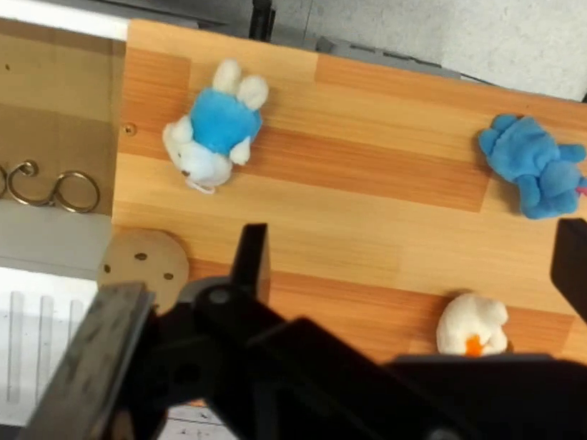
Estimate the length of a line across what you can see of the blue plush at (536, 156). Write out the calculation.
True size ≈ 6.8 cm
Endpoints: (507, 114), (574, 211)
Size in pixels = √((574 − 507)² + (211 − 114)²) = 118 px
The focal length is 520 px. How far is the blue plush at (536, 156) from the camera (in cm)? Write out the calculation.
Distance = focal length × true size / size in pixels = 520 × 6.8 / 118 = 30.0 cm
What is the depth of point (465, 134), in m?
0.315
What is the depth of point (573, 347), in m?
0.367
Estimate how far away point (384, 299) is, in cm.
34.5
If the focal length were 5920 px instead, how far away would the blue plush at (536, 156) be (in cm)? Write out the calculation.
Distance = focal length × true size / size in pixels = 5920 × 6.8 / 118 = 341.2 cm
